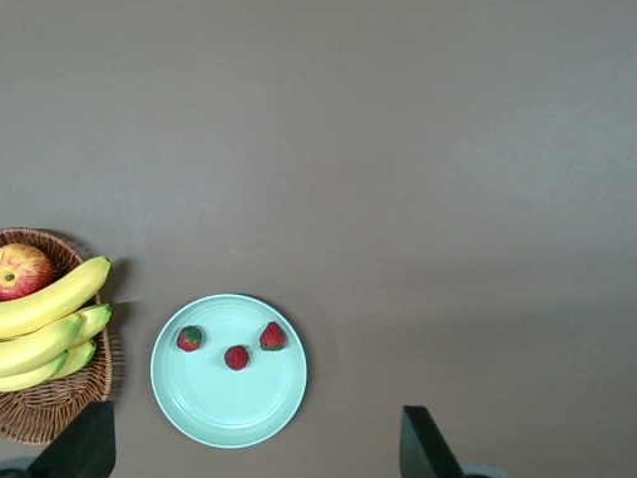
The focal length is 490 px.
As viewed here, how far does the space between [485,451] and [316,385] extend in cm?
24.0

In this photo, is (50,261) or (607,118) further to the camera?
(607,118)

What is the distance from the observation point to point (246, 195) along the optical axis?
2.058 feet

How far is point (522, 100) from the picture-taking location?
0.64 metres

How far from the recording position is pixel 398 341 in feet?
2.10

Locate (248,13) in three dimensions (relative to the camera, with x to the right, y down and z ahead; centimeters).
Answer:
(-8.9, -28.8, 62.0)

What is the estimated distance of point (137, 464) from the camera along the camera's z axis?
633mm

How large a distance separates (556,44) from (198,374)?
624 mm

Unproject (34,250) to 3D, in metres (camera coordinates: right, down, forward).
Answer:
(-0.349, 0.014, 0.574)

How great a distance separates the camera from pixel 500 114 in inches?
24.98

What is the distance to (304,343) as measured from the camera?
0.64 m

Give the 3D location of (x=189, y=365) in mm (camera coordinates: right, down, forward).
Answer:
(-169, 166, 625)

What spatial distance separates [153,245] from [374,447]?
1.295ft

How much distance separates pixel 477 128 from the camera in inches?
24.97

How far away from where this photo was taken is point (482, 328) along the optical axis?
642mm

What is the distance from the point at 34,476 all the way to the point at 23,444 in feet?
2.16

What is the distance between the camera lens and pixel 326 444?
64.0cm

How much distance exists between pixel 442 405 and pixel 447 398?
0.01 m

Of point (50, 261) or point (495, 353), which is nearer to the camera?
point (50, 261)

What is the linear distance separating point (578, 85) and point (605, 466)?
19.47 inches
